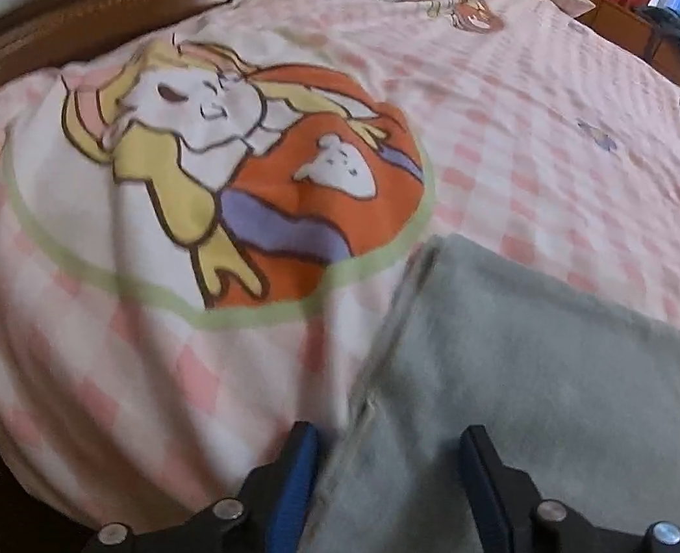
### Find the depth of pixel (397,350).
about 124 millimetres

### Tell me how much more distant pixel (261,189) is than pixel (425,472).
about 65 millimetres

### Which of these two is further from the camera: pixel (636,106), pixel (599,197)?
pixel (636,106)

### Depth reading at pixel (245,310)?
about 132 millimetres

